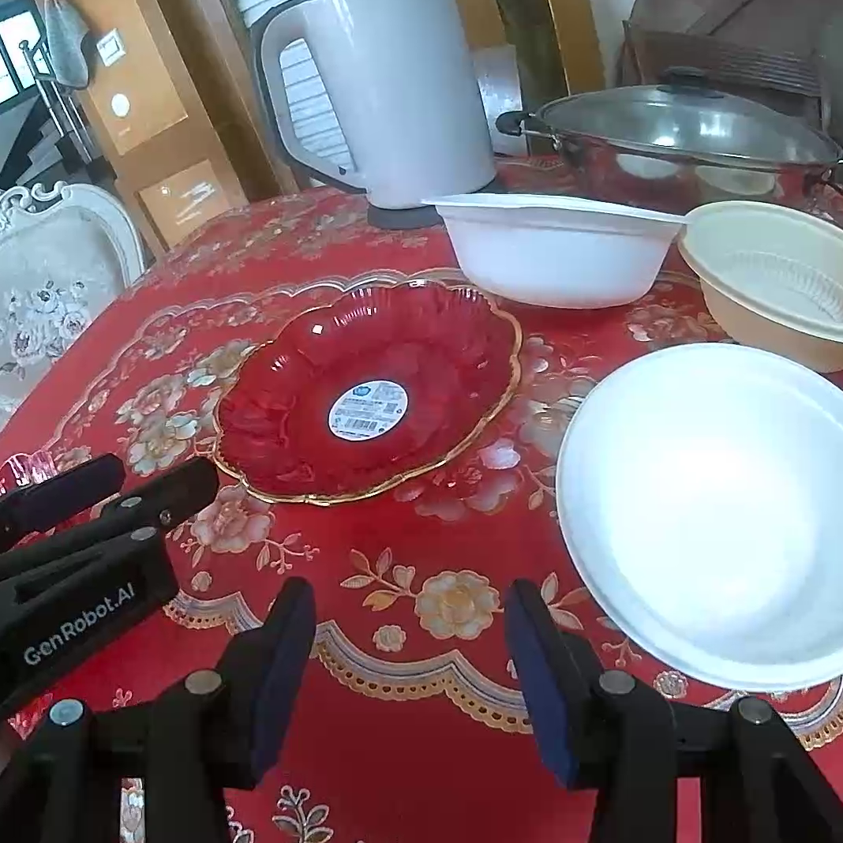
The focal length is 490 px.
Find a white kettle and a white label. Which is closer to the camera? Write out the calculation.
White kettle: pixel (404, 76), depth ≈ 29.5 cm
White label: pixel (369, 408), depth ≈ 25.3 cm
Depths: 25.3 < 29.5
Closer: white label
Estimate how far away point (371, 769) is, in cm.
14.3
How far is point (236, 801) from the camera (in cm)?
14.2
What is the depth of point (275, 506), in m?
0.231
